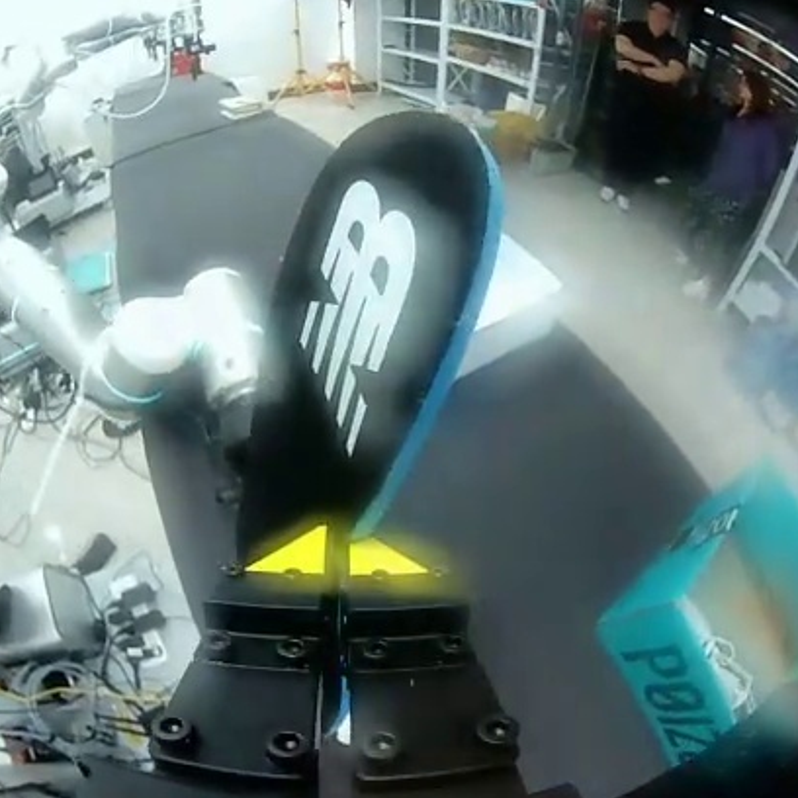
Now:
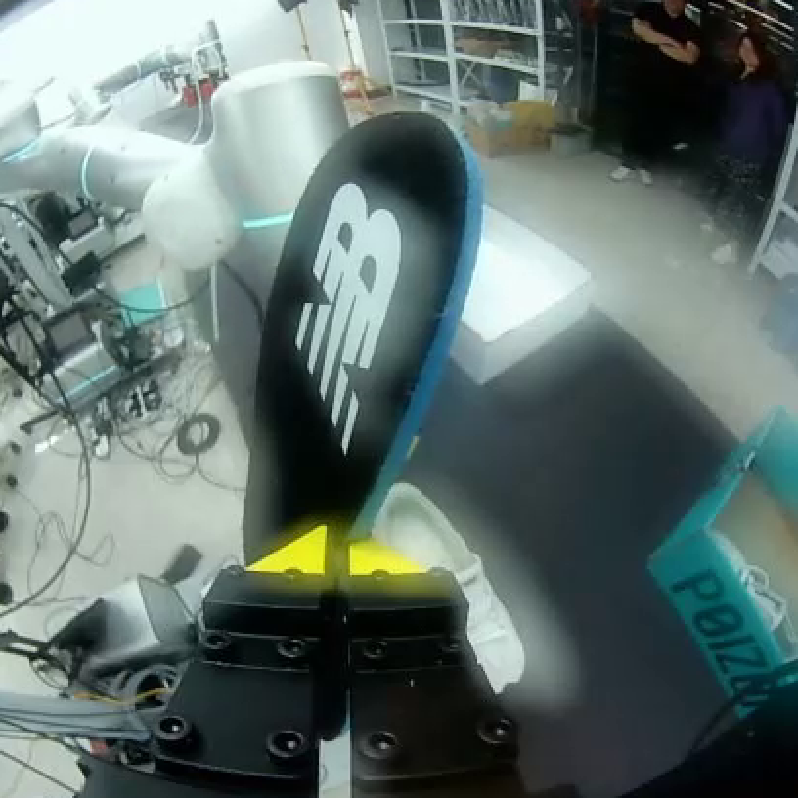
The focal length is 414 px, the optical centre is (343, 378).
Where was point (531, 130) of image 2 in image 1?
[511, 141]
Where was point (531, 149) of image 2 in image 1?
[509, 161]
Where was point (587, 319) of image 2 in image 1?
[553, 335]
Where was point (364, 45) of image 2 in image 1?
[357, 38]
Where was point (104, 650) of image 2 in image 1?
[8, 640]
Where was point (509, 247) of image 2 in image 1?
hidden
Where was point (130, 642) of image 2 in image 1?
[33, 634]
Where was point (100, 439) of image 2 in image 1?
[27, 412]
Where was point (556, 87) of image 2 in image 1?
[544, 102]
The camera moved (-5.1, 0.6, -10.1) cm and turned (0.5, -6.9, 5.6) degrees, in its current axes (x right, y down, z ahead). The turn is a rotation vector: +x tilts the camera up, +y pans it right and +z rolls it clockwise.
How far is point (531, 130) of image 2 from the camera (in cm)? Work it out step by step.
Same point in image 1: (511, 141)
Lens distortion: too large to triangulate
Depth ≈ 264.1 cm
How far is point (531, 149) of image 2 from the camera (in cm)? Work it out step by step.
Same point in image 1: (509, 161)
Lens distortion: too large to triangulate
Depth ≈ 279.7 cm
